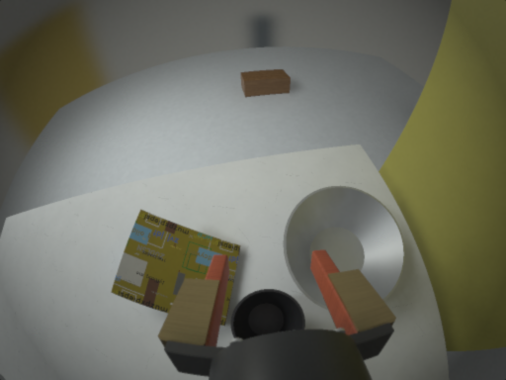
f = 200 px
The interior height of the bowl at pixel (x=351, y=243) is 5.7 centimetres.
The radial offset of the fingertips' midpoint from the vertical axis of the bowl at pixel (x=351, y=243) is 13.7 centimetres.
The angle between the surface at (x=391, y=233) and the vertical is 39°.
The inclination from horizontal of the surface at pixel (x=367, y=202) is 51°.
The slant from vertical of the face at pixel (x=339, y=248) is 90°.
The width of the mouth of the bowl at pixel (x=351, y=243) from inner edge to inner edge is 20.0 centimetres.
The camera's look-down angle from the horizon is 55°.
